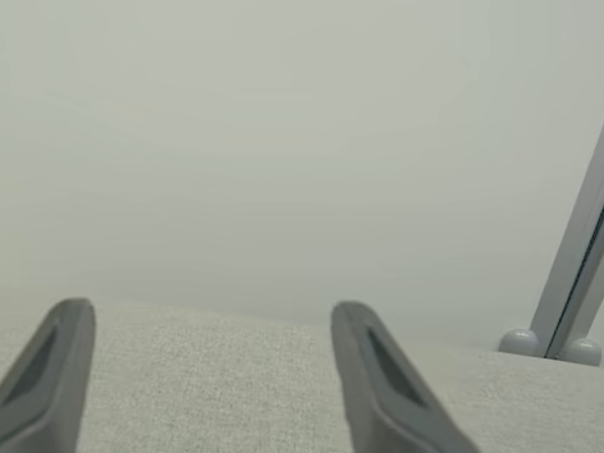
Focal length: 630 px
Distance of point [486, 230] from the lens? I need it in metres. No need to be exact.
Somewhere near 0.69 metres.
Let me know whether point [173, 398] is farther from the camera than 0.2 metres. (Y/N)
Y
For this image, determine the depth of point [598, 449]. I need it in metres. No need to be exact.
0.33 metres or so.
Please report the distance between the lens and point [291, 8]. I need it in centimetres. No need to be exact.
The depth is 62 centimetres.
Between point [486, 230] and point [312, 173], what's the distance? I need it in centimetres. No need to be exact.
roughly 19 centimetres
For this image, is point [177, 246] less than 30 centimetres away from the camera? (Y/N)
N
